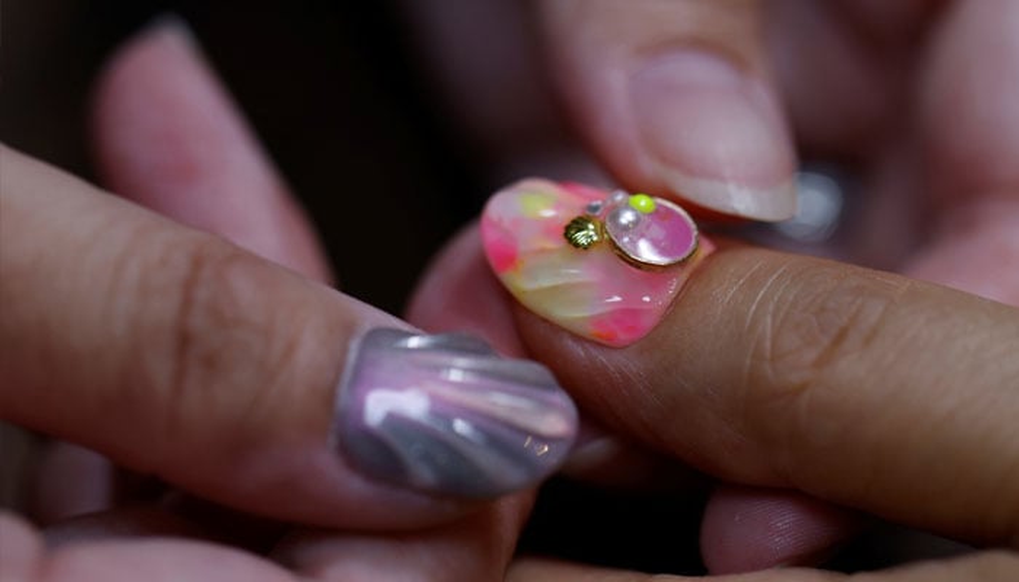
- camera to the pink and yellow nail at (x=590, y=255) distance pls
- Roughly 13.2 cm
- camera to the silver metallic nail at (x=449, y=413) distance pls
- Roughly 11.4 cm
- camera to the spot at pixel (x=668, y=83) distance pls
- Roughly 15.2 cm
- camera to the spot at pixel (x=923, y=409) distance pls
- Roughly 12.0 cm
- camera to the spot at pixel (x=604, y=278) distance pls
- Roughly 13.1 cm
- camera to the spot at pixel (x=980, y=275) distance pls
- Roughly 14.7 cm
